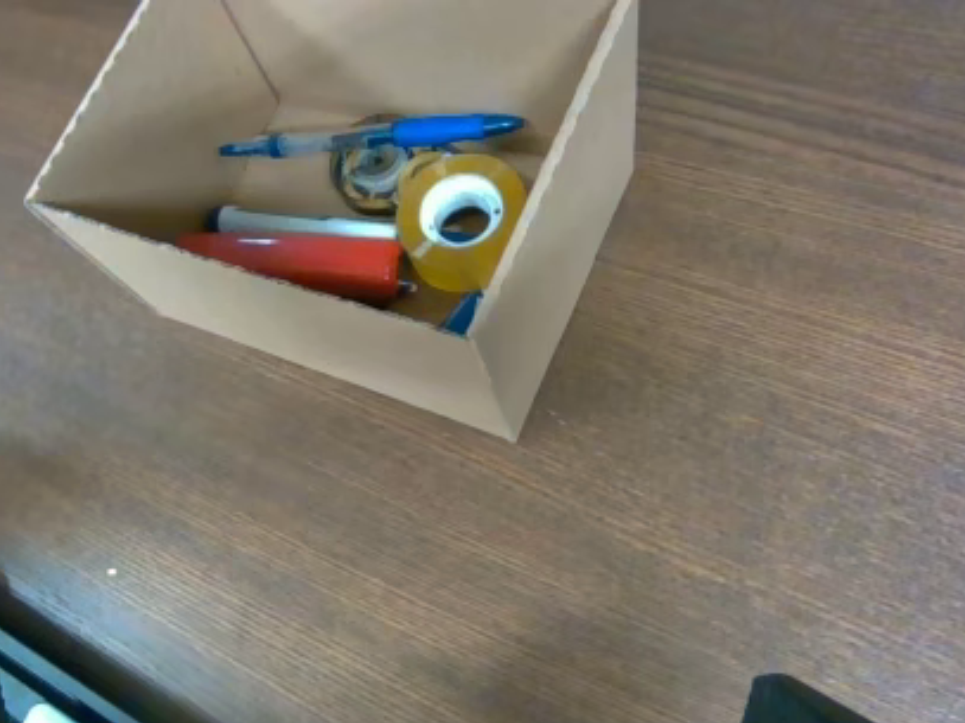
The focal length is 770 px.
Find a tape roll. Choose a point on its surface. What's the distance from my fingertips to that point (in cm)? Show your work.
Where the fingertips would meet: pixel (375, 706), depth ≈ 9.5 cm
Tape roll: pixel (461, 188), depth ≈ 32.1 cm
Ahead = object depth - fingertip depth = 32.1 - 9.5 = 22.6 cm
Right of the fingertips ≈ 3.5 cm
Down from the fingertips ≈ -13.3 cm
Distance = √(ahead² + right² + down²) = √(22.6² + 3.5² + (-13.3)²) = 26.5 cm
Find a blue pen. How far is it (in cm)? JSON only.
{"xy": [423, 131], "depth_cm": 34.0}
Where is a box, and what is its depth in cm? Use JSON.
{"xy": [228, 69], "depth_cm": 35.8}
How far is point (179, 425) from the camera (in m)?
0.36
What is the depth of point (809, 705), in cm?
8.2
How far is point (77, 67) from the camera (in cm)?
46.2
